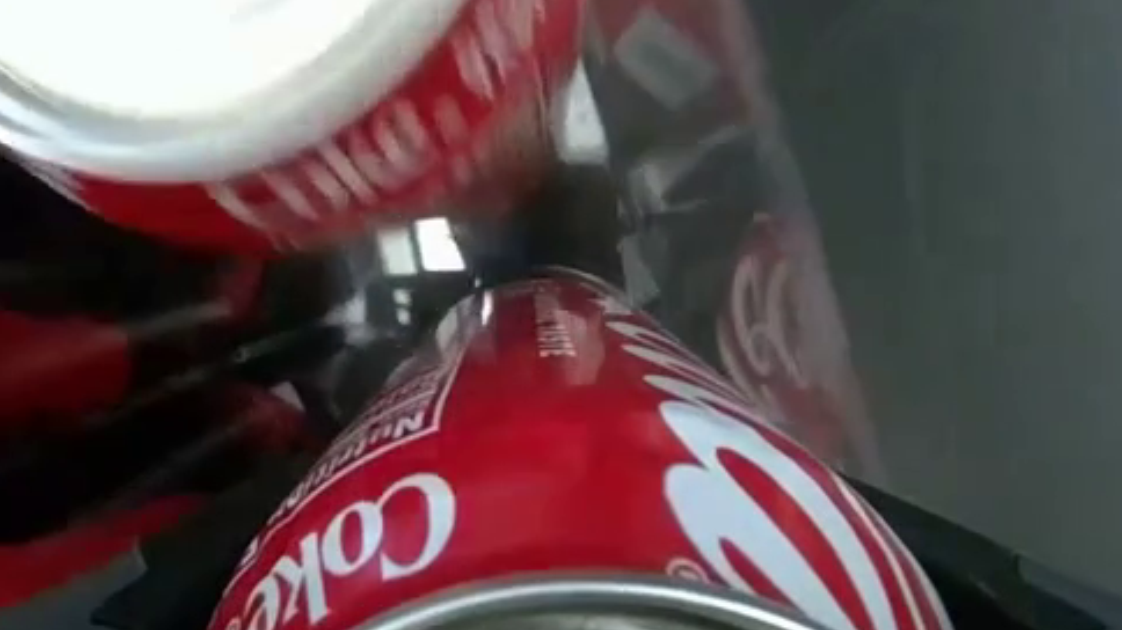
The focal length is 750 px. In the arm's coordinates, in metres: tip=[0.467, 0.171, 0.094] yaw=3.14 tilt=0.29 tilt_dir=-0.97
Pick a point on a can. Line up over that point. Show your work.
Can: at (571, 580)
Spot straight below the gripper: (552, 494)
Gap right in the image ≈ 0.006 m
Gap up in the image ≈ 0.011 m, ignoring height (the point only appears below the landing spot because of the viewpoint)
Image right, in the arm's axes = (cos(yaw), sin(yaw)) = (cos(3.14), sin(3.14)) = (-1.000, 0.002)
Image up, in the arm's axes = (-sin(yaw), cos(yaw)) = (-0.002, -1.000)
Move = gap right × image right + gap up × image up = 0.006 × (-1.000, 0.002) + 0.011 × (-0.002, -1.000) = (-0.006, -0.011) m
Goal = tip + move = (0.467, 0.171) + (-0.006, -0.011) = (0.461, 0.160) m
Distance to move = √((-0.006)² + (-0.011)²) = 0.013 m
Lined up to begin with (within 0.02 m)? 0.013 < 0.02, so yes
